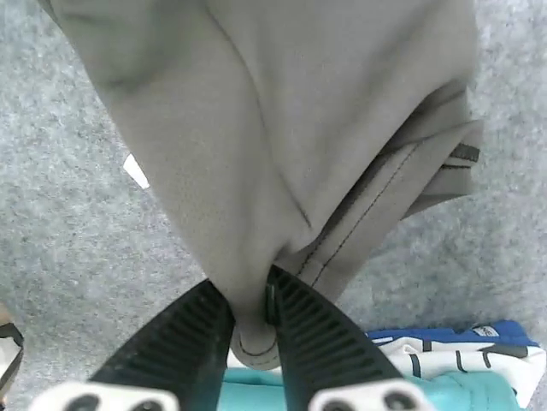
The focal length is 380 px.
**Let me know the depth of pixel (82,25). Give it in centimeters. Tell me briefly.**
Relative to the camera, pixel (82,25) sits at a depth of 15.0 centimeters.

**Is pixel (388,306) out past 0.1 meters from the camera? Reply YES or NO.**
YES.

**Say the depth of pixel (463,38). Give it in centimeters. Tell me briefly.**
The camera sees pixel (463,38) at a depth of 16.5 centimeters.

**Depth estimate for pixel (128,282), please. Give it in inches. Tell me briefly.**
Pixel (128,282) is at a depth of 8.3 inches.

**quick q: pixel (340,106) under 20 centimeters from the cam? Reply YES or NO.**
YES.

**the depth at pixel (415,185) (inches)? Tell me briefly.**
Relative to the camera, pixel (415,185) sits at a depth of 6.5 inches.

